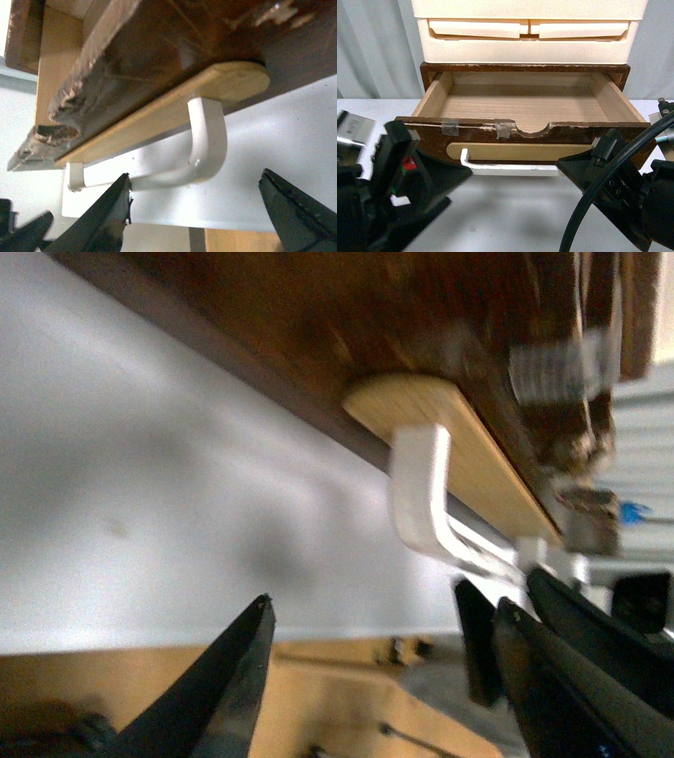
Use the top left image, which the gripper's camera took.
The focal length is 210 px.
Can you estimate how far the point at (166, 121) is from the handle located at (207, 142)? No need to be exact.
Just about 0.03 m.
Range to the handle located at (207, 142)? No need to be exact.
Approximately 0.07 m.
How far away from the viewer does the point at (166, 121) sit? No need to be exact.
Estimated at 0.10 m.
